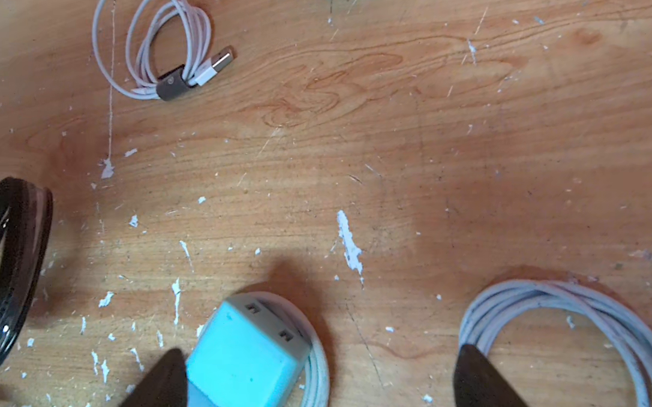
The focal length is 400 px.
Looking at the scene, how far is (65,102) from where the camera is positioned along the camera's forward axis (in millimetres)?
296

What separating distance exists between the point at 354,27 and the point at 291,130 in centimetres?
6.4

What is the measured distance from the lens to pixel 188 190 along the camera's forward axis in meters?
0.239

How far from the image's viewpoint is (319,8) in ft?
0.732

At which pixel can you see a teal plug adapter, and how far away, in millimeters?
[243,368], 172 millimeters

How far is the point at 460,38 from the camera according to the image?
0.189 meters

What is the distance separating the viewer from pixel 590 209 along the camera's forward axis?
16.1 centimetres

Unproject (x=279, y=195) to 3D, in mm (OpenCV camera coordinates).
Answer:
(-25, -5, 215)

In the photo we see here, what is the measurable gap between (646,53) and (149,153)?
265mm

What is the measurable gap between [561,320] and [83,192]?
28.1 centimetres

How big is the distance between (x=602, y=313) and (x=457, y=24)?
0.129m

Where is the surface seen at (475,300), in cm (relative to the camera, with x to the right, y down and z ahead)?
(5.9, 3.5, 16.7)

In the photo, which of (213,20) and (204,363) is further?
(213,20)

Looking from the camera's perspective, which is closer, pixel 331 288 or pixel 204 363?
pixel 204 363

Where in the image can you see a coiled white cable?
(318,386)

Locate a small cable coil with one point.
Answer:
(153,44)

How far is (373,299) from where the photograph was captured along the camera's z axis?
0.623 ft

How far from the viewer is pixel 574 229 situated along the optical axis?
16.2 centimetres

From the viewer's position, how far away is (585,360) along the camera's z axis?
0.157m

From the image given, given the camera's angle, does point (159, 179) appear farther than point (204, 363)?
Yes
